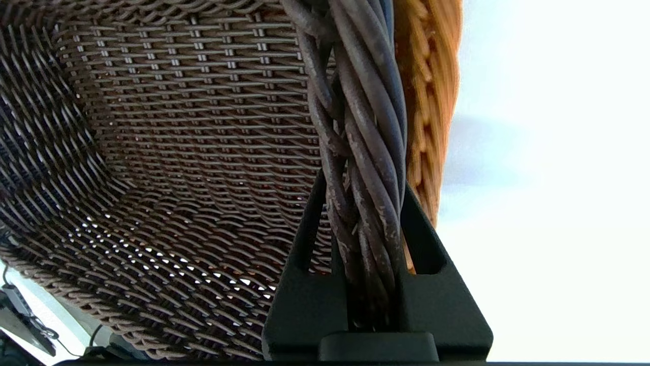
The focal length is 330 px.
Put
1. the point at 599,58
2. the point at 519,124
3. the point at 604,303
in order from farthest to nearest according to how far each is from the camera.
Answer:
1. the point at 604,303
2. the point at 519,124
3. the point at 599,58

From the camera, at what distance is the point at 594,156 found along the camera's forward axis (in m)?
0.228

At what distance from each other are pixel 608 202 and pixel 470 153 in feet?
0.332

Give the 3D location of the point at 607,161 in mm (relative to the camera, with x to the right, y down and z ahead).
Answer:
(196, -17, 226)

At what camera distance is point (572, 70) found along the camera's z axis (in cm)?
21.0

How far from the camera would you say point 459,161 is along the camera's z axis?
263 mm

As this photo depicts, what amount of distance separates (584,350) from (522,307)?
0.067 m

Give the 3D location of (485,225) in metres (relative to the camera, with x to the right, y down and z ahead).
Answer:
(0.138, 0.035, 0.282)

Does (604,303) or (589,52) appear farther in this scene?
(604,303)

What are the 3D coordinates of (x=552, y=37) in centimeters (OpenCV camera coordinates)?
(14.4, -9.3, 20.6)

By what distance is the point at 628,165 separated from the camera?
0.222 m

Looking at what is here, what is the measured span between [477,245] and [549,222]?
6.0 centimetres

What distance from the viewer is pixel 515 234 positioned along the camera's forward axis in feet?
0.905

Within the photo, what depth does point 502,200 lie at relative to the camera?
0.266m

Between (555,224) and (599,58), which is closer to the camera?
(599,58)

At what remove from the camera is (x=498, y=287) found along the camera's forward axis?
30.5 centimetres

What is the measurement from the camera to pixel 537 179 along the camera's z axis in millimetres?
249

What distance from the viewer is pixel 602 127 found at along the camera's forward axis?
21.8cm

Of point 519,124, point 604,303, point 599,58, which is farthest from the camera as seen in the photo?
point 604,303

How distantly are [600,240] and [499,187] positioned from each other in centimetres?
8.5

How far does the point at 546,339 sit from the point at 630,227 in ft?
0.451

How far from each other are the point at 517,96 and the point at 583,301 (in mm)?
192

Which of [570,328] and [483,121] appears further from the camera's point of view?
[570,328]
